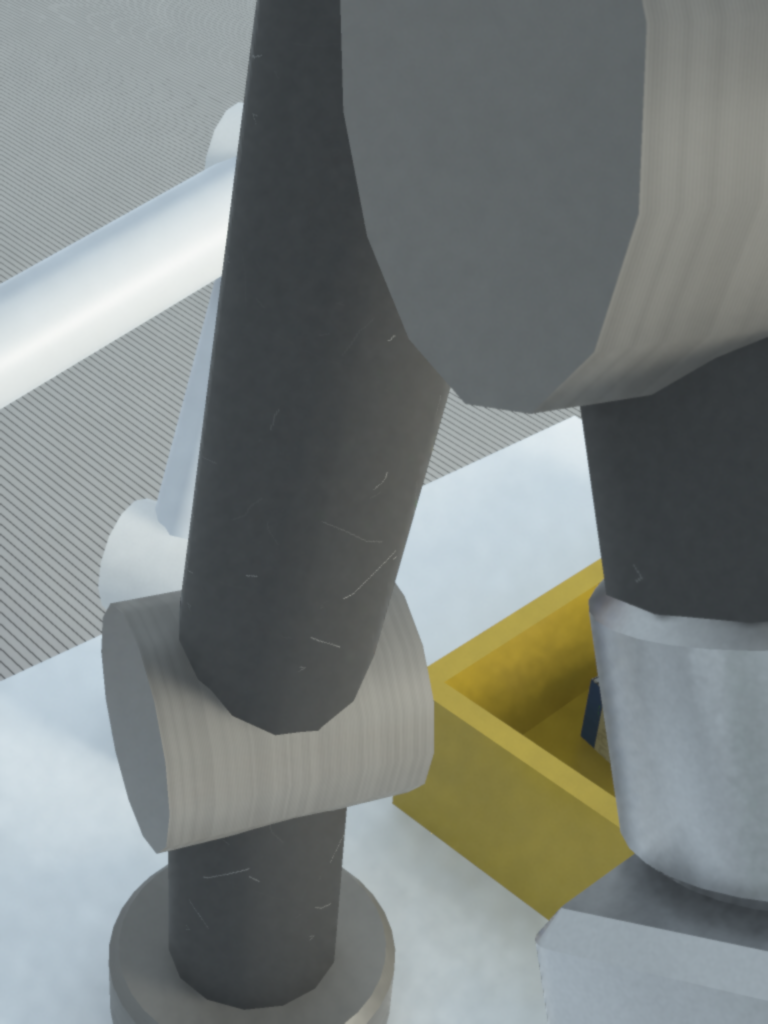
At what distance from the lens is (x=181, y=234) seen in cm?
66.3

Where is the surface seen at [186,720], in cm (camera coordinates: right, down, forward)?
(-6.2, 6.6, 51.1)

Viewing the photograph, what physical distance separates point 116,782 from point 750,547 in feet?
1.919

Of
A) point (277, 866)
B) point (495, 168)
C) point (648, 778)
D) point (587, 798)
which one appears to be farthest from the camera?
point (587, 798)

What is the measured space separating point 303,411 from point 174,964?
296 millimetres

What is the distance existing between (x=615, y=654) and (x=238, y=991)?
420 millimetres

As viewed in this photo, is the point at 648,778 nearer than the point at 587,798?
Yes

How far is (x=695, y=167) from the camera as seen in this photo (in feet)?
0.557

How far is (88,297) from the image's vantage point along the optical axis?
640 millimetres

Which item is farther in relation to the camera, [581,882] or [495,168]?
[581,882]

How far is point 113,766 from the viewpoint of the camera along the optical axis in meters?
0.757

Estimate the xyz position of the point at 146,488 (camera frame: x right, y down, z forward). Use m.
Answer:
(-0.322, -0.032, 2.192)

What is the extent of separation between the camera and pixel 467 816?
28.05 inches

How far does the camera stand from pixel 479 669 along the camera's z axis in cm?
72.8

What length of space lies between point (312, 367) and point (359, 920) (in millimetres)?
317

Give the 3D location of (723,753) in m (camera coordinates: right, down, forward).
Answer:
(0.044, 0.031, 0.208)

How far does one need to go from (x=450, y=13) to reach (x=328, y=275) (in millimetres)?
177

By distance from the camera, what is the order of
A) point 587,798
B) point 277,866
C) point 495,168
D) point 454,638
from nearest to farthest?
1. point 495,168
2. point 277,866
3. point 587,798
4. point 454,638

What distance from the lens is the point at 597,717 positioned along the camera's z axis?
0.776 metres

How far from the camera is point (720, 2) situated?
16.5 centimetres

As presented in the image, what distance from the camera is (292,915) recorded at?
0.582 metres
